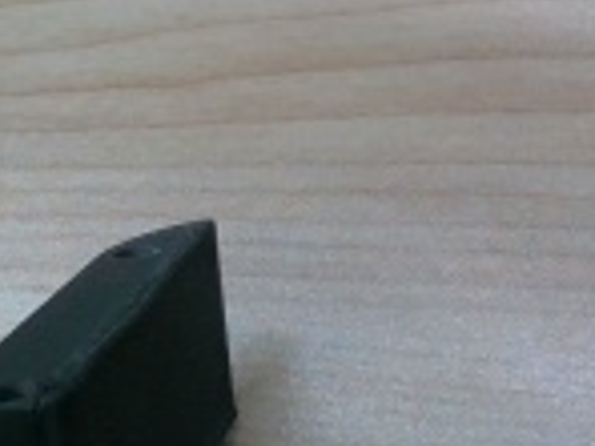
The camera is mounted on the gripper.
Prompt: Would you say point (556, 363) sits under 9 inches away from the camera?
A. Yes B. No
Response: A. Yes

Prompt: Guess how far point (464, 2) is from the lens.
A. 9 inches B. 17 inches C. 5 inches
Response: C. 5 inches

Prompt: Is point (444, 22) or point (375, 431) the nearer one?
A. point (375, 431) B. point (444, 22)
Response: A. point (375, 431)

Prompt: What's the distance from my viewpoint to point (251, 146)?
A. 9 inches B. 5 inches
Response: B. 5 inches

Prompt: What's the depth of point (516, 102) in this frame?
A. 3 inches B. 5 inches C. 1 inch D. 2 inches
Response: B. 5 inches

